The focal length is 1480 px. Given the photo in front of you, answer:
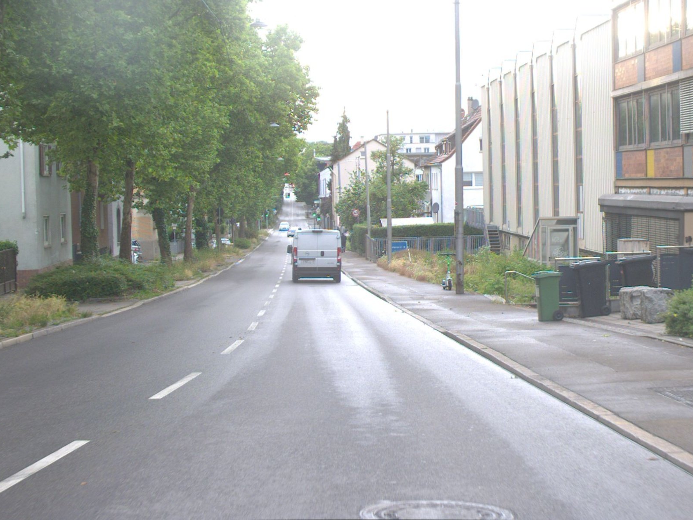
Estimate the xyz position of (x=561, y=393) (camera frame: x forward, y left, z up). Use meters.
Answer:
(14.47, -2.10, -1.29)

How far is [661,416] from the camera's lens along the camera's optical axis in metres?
12.2

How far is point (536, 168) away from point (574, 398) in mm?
66508

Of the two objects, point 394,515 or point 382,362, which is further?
point 382,362

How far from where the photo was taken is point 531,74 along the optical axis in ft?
260

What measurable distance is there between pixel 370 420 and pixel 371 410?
71cm

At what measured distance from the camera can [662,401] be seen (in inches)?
511

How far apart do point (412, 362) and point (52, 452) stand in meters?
8.48

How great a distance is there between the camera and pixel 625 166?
56.8 metres

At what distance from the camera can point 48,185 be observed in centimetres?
6360

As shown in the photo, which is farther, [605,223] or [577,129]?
[577,129]

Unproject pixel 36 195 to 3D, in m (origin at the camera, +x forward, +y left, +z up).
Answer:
(63.58, 13.24, 2.74)

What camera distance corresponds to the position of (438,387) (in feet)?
50.3

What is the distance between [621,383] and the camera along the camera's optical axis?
1468 centimetres

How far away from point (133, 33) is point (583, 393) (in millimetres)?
25028

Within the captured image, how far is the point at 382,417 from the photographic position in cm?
1262

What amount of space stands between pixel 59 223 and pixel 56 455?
57310 mm

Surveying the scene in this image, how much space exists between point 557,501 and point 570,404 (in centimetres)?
516

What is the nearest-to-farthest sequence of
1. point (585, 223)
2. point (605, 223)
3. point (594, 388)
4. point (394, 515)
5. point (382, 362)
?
point (394, 515) → point (594, 388) → point (382, 362) → point (585, 223) → point (605, 223)

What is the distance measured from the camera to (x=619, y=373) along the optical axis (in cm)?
1575

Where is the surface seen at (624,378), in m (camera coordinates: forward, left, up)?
(14.91, -2.80, -1.19)

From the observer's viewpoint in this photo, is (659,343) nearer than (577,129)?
Yes

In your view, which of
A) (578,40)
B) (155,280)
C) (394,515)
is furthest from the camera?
(578,40)
